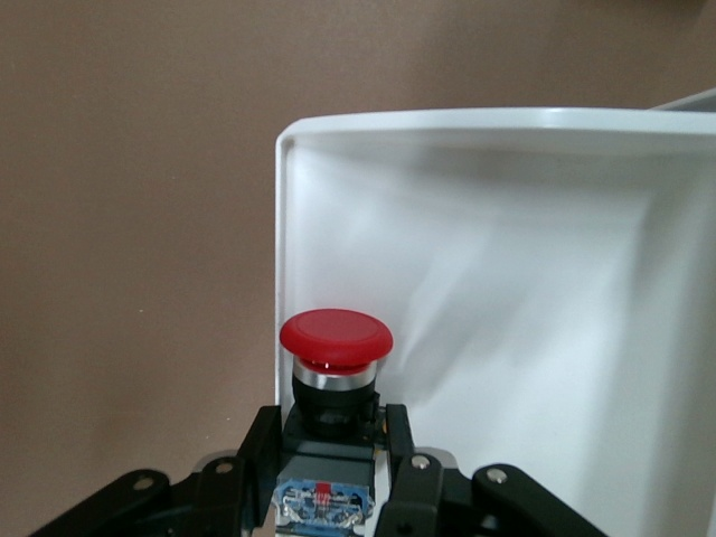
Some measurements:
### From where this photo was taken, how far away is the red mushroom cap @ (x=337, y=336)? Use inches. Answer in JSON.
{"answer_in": 5.7}

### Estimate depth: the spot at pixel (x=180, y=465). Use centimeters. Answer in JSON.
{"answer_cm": 35.9}

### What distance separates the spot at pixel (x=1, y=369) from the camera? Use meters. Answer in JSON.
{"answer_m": 0.344}

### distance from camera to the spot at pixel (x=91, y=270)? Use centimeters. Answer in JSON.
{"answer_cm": 32.4}

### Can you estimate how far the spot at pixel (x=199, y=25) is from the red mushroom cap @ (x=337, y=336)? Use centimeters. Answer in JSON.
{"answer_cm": 25.3}

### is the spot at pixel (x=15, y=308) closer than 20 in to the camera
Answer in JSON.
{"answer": true}

